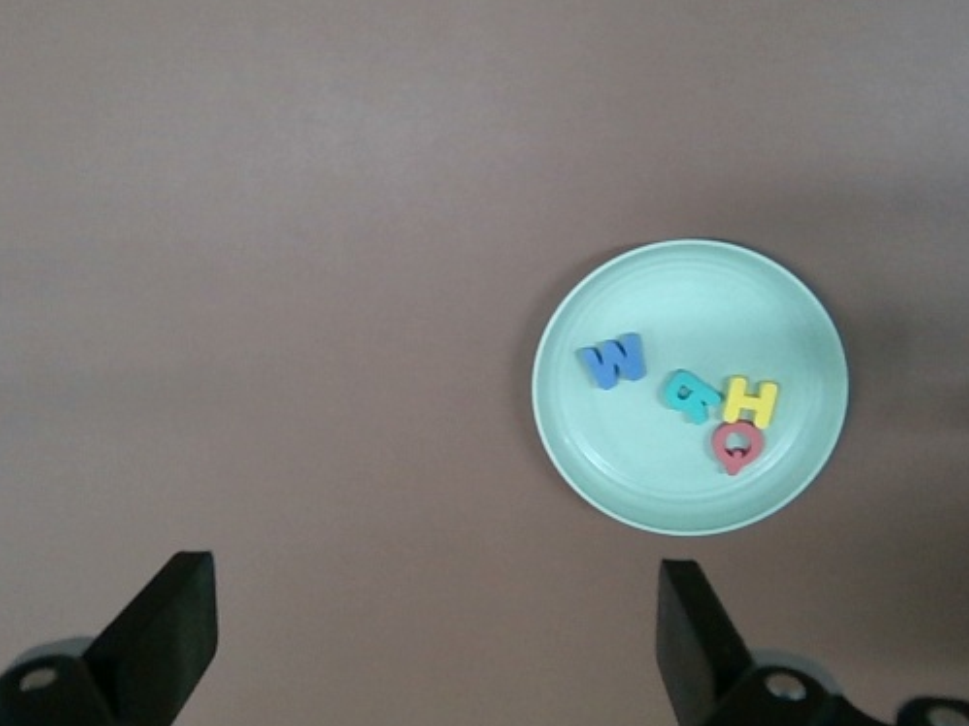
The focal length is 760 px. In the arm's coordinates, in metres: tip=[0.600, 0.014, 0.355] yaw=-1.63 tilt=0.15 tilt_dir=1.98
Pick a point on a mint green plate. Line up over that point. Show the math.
Mint green plate: at (715, 309)
Spot straight below the gripper: (542, 321)
Gap right in the image ≈ 0.115 m
Gap up in the image ≈ 0.011 m
Image right, in the arm's axes = (cos(yaw), sin(yaw)) = (cos(-1.63), sin(-1.63)) = (-0.059, -0.998)
Image up, in the arm's axes = (-sin(yaw), cos(yaw)) = (0.998, -0.059)
Move = gap right × image right + gap up × image up = 0.115 × (-0.059, -0.998) + 0.011 × (0.998, -0.059) = (0.004, -0.115) m
Target = tip + move = (0.600, 0.014) + (0.004, -0.115) = (0.604, -0.101) m
Length of the move = √(0.004² + (-0.115)²) = 0.115 m
Lined up before the move (within 0.02 m)? 0.115 ≥ 0.02, so no
